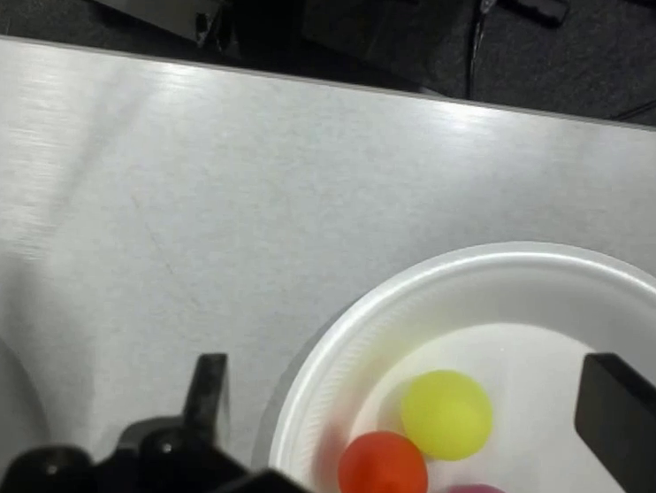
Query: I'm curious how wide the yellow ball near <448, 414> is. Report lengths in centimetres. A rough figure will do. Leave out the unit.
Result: 4
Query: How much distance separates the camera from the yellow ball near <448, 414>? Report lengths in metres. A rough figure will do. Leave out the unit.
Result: 0.28
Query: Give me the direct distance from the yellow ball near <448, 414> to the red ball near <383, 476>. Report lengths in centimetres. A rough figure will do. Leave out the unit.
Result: 4
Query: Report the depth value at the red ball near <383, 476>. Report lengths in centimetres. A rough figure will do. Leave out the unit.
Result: 27
